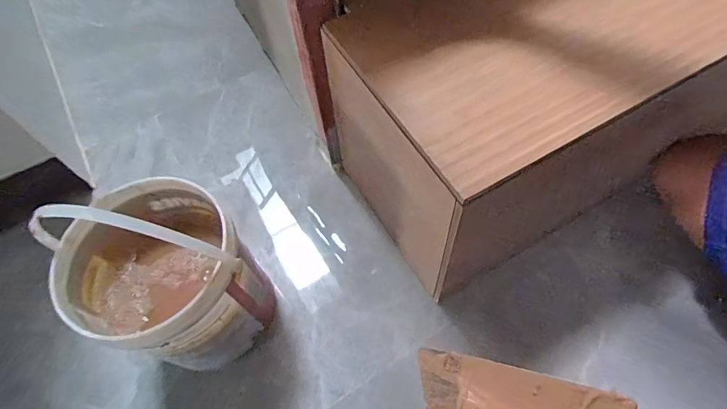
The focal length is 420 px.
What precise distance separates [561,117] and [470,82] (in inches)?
3.49

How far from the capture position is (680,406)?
48.5 centimetres

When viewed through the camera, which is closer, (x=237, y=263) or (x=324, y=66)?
(x=237, y=263)

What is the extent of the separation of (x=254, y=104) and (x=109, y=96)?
29.1 centimetres

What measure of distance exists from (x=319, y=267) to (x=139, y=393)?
0.277 meters

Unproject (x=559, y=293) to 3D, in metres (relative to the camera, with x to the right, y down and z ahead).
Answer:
(0.269, 0.121, 0.570)

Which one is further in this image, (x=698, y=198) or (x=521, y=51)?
(x=698, y=198)

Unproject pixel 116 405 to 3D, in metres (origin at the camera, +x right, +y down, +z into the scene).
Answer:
(-0.314, 0.256, 0.528)

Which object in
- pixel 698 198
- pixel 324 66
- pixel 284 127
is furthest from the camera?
pixel 284 127

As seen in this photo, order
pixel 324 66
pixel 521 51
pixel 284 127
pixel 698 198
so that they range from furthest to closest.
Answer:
pixel 284 127, pixel 698 198, pixel 324 66, pixel 521 51

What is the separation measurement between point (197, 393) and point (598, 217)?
598 mm

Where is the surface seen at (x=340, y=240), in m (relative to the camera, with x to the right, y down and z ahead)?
(-0.034, 0.053, 0.621)

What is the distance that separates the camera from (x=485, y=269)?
1.946ft

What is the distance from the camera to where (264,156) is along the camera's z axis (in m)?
0.700

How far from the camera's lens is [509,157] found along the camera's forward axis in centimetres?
35.6

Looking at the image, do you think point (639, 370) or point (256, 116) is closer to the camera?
point (639, 370)

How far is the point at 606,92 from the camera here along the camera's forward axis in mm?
381

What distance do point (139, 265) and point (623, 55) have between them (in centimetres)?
55.6

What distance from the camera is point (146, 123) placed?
75.6 cm

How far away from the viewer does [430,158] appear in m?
0.360

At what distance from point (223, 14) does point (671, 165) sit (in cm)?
88.8

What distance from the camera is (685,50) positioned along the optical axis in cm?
40.2

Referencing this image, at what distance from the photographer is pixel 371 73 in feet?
1.384
